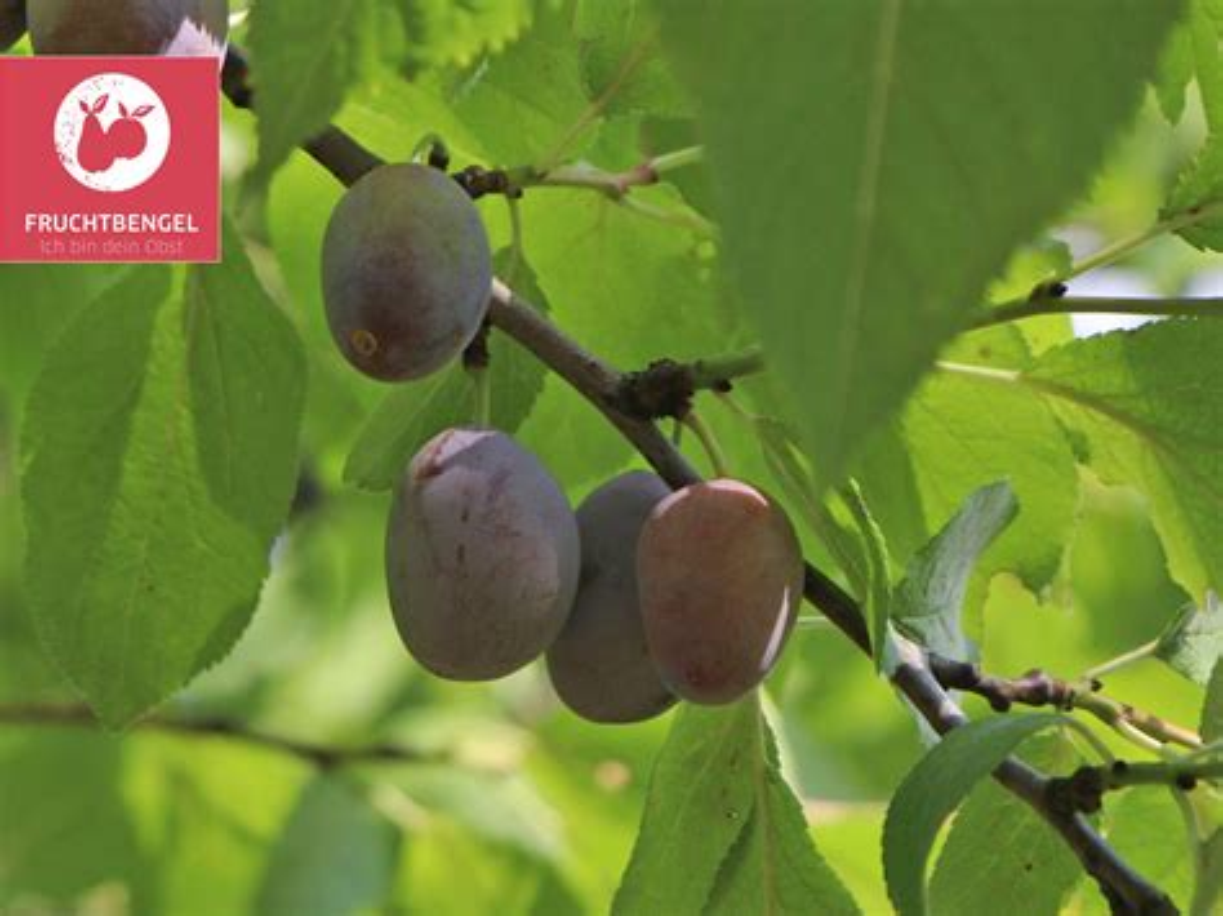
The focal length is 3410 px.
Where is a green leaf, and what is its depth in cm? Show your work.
Location: (161, 478)
Opposite edges: (109, 721), (228, 236)
Span in the image = sqrt((228 - 109)^2 + (721 - 236)^2) = 499 px
Physical span: about 8.2 cm
Distance from the camera = focal length * physical span / span in the image = 3410 * 8.2 / 499 = 56.0 cm
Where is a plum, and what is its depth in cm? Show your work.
Location: (478, 556)
Opposite edges: (478, 429), (481, 679)
Span in the image = sqrt((481 - 478)^2 + (679 - 429)^2) = 250 px
Physical span: about 3.7 cm
Distance from the camera = focal length * physical span / span in the image = 3410 * 3.7 / 250 = 50.5 cm
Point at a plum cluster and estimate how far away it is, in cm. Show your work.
Location: (519, 527)
Opposite edges: (328, 228), (705, 703)
Span in the image = sqrt((705 - 328)^2 + (703 - 228)^2) = 606 px
Physical span: about 9.0 cm
Distance from the camera = focal length * physical span / span in the image = 3410 * 9.0 / 606 = 50.6 cm
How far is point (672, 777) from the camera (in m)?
0.55
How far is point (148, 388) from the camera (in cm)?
56.5
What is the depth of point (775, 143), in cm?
37.1
